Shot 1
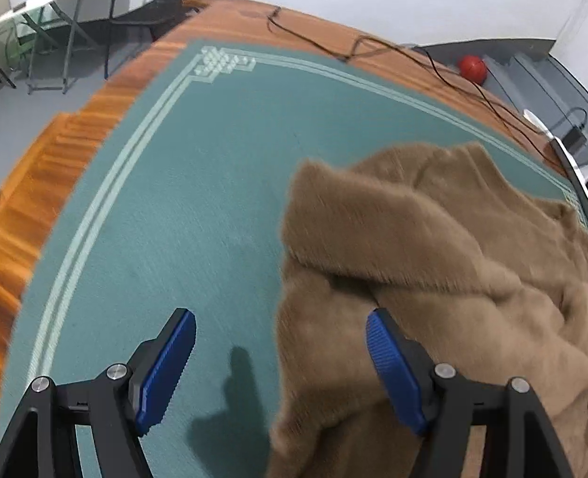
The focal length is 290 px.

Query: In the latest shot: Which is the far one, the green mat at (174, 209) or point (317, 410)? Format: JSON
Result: {"estimate": "green mat at (174, 209)"}
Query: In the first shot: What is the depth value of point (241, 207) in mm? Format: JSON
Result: {"estimate_mm": 201}
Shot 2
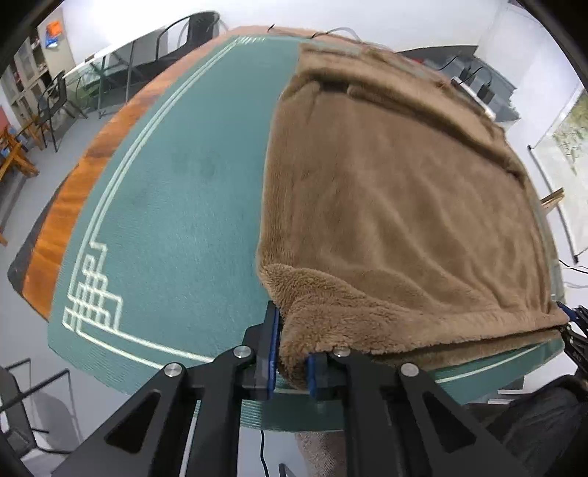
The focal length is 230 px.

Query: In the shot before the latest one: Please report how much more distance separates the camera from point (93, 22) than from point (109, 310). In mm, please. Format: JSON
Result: {"estimate_mm": 1065}
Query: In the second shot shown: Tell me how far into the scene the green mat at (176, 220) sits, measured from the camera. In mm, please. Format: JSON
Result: {"estimate_mm": 161}
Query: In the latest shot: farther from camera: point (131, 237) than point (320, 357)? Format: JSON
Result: {"estimate": true}
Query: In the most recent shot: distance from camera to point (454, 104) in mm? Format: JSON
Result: {"estimate_mm": 308}
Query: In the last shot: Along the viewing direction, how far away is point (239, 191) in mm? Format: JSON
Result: {"estimate_mm": 178}
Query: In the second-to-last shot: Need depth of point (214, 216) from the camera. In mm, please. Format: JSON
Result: {"estimate_mm": 193}
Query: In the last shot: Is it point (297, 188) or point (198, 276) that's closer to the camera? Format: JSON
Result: {"estimate": "point (198, 276)"}
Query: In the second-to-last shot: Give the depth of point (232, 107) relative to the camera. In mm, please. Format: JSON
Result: {"estimate_mm": 251}
